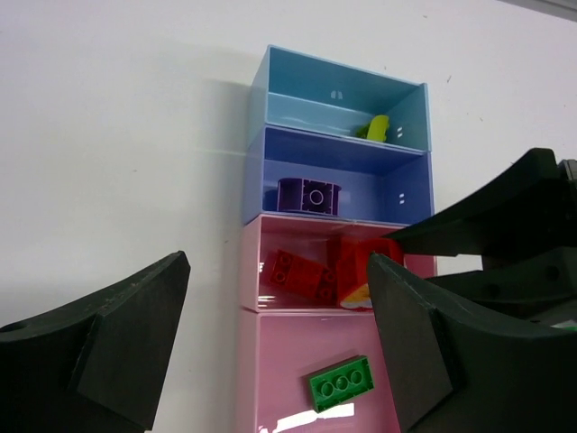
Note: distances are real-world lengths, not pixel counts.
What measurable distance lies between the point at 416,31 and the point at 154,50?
336 millimetres

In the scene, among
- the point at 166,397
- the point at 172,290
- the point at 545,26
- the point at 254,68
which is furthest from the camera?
the point at 545,26

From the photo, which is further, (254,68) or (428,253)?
(254,68)

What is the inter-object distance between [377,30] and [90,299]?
462 mm

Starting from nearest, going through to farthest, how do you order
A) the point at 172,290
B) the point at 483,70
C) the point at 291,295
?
1. the point at 172,290
2. the point at 291,295
3. the point at 483,70

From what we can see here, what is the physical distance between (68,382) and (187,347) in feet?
0.818

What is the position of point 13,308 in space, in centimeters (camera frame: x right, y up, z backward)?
(-21.3, -7.0, -26.7)

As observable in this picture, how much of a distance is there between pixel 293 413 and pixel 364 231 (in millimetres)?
178

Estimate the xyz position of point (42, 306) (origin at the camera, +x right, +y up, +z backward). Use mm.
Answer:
(-195, -70, -274)

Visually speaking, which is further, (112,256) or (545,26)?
(545,26)

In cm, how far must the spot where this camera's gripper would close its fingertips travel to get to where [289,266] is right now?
17.9

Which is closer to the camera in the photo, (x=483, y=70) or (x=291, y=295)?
(x=291, y=295)

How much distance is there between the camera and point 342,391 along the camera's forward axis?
330 millimetres

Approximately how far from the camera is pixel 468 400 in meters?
0.068

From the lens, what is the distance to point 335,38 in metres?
0.418

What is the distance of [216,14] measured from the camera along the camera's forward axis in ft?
1.215

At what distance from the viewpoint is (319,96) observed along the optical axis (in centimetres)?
37.7

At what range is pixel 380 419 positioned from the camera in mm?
346

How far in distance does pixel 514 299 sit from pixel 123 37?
37.9 cm

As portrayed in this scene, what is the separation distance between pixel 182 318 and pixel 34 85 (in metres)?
0.237

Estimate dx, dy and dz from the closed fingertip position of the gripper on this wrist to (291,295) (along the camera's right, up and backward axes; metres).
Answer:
(0.006, -0.056, -0.187)

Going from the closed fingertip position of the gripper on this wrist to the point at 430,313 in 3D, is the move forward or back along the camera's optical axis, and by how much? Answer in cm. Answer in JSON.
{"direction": "back", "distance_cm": 6.6}

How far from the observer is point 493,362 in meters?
0.058

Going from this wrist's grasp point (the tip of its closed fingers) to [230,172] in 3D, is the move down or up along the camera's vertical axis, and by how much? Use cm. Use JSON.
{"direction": "up", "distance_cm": 6.1}

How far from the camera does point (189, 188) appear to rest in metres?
0.328

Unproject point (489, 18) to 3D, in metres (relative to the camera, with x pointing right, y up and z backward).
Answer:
(0.296, 0.297, -0.523)

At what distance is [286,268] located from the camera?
12.88 inches
